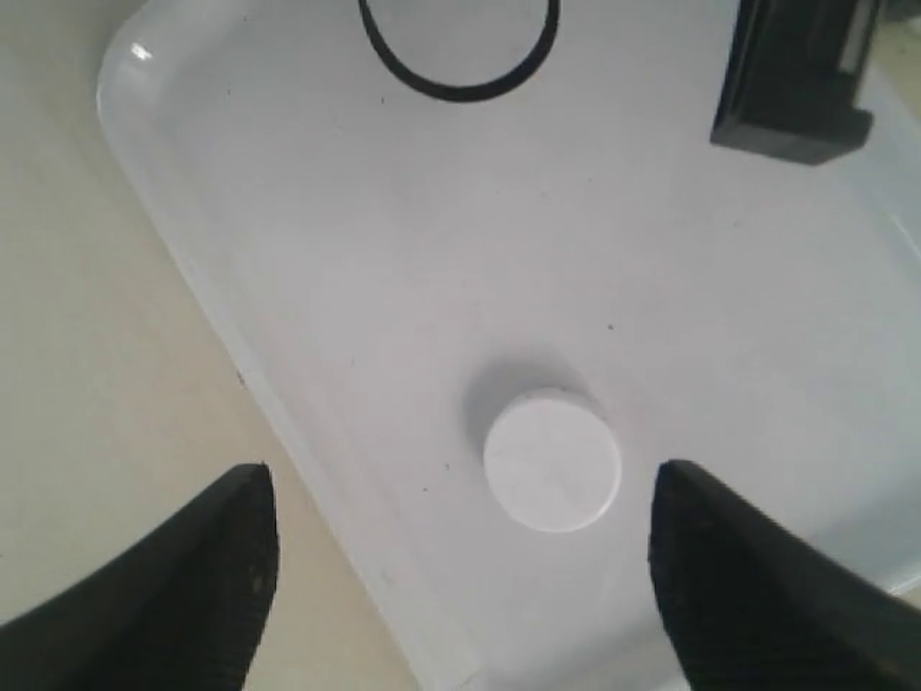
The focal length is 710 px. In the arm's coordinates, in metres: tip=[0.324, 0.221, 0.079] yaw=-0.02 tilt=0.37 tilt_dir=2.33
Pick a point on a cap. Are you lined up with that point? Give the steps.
Cap: at (554, 459)
Spot straight below the gripper: (544, 399)
Gap right in the image ≈ 0.003 m
Gap up in the image ≈ -0.018 m
Image right, in the arm's axes = (cos(yaw), sin(yaw)) = (cos(-0.02), sin(-0.02)) = (1.000, -0.020)
Image up, in the arm's axes = (-sin(yaw), cos(yaw)) = (0.020, 1.000)
Move = gap right * image right + gap up * image up = 0.003 * (1.000, -0.020) + (-0.018) * (0.020, 1.000) = (0.003, -0.018) m
Goal = tip + move = (0.324, 0.221) + (0.003, -0.018) = (0.327, 0.203) m
Distance to move = sqrt(0.003^2 + (-0.018)^2) = 0.018 m
Lined up (within 0.02 m)? 0.018 < 0.02, so yes
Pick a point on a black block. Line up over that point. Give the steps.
Black block: at (792, 87)
Spot straight below the gripper: (544, 399)
Gap right in the image ≈ 0.047 m
Gap up in the image ≈ 0.071 m
Image right, in the arm's axes = (cos(yaw), sin(yaw)) = (cos(-0.02), sin(-0.02)) = (1.000, -0.020)
Image up, in the arm's axes = (-sin(yaw), cos(yaw)) = (0.020, 1.000)
Move = gap right * image right + gap up * image up = 0.047 * (1.000, -0.020) + 0.071 * (0.020, 1.000) = (0.048, 0.070) m
Goal = tip + move = (0.324, 0.221) + (0.048, 0.070) = (0.372, 0.291) m
Distance to move = sqrt(0.048^2 + 0.070^2) = 0.085 m
Lined up already (within 0.02 m)? 0.085 >= 0.02, so no
